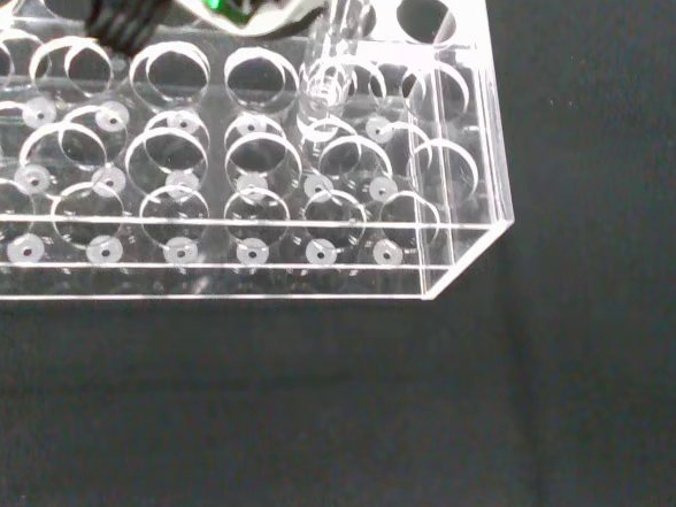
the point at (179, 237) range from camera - 24.0 centimetres
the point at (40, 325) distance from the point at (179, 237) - 5.2 centimetres
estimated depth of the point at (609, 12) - 31.3 centimetres
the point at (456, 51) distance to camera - 21.3 centimetres
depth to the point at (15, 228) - 23.0 centimetres
